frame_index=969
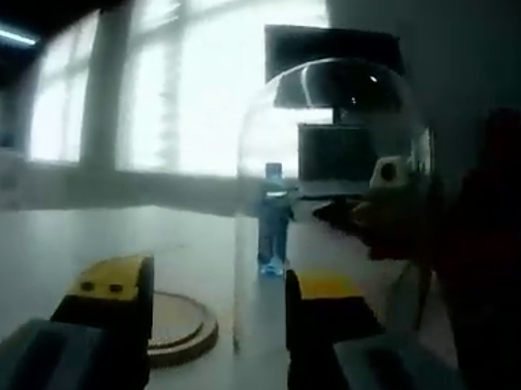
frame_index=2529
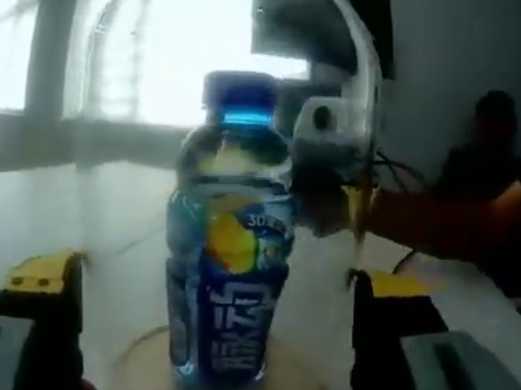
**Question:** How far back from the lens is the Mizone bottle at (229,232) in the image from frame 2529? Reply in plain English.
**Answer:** Maybe 0.13 metres.

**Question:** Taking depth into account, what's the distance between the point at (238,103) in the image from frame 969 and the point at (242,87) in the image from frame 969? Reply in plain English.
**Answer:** About 0.11 metres.

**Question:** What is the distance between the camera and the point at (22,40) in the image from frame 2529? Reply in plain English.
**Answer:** Close to 1.73 metres.

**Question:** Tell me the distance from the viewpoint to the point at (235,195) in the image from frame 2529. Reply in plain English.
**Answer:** 0.13 metres or so.

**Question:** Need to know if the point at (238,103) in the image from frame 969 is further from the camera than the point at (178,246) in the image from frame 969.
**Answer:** Yep

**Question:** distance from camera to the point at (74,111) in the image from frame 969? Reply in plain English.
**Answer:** Estimated at 2.49 metres.

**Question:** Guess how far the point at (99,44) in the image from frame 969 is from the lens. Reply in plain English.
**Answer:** Depth: 2.37 metres.

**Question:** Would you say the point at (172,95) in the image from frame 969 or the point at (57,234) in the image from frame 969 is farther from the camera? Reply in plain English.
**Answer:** I think the point at (172,95) in the image from frame 969.

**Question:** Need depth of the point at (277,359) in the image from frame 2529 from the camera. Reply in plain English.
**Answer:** I'd say 0.22 metres.

